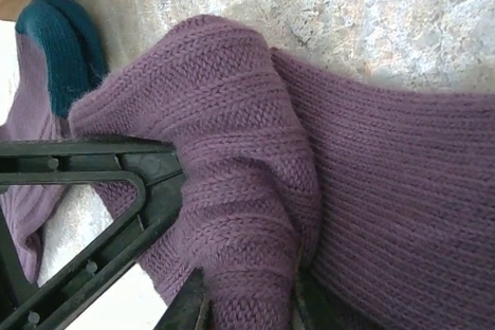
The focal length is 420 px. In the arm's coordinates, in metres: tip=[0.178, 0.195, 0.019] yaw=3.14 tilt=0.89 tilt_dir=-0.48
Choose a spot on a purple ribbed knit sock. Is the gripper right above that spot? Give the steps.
Purple ribbed knit sock: at (444, 256)
Going straight down, the gripper lands at: (300, 266)
Error right in the image ≈ 0.036 m
Error up in the image ≈ 0.013 m
Image right, in the arm's axes = (cos(yaw), sin(yaw)) = (cos(3.14), sin(3.14)) = (-1.000, 0.002)
Image up, in the arm's axes = (-sin(yaw), cos(yaw)) = (-0.002, -1.000)
Move = error right × image right + error up × image up = 0.036 × (-1.000, 0.002) + 0.013 × (-0.002, -1.000) = (-0.036, -0.013) m
Target = tip + move = (0.178, 0.195) + (-0.036, -0.013) = (0.142, 0.182) m
Distance to move = √((-0.036)² + (-0.013)²) = 0.038 m
Lined up (within 0.02 m)? 0.038 ≥ 0.02, so no
